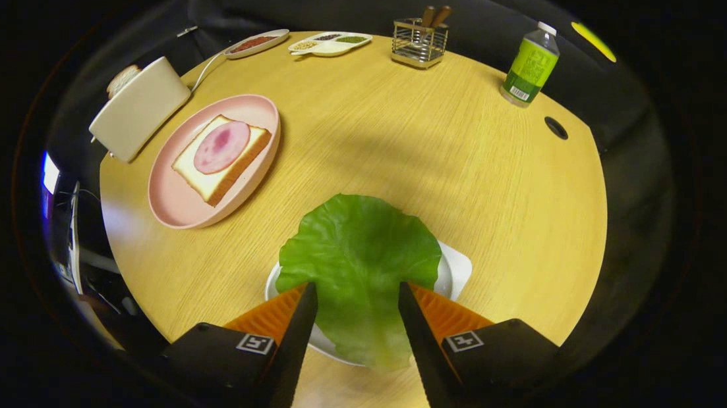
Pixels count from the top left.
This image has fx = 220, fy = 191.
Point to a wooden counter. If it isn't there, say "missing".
column 434, row 153
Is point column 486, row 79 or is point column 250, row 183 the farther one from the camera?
point column 486, row 79
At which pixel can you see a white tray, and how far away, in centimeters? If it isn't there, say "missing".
column 455, row 270, 16.4 centimetres
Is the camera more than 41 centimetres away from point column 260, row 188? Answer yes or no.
No
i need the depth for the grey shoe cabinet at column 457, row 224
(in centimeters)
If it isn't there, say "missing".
missing
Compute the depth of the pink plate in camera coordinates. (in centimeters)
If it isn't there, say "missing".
18.8
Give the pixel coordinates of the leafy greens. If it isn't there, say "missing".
column 358, row 252
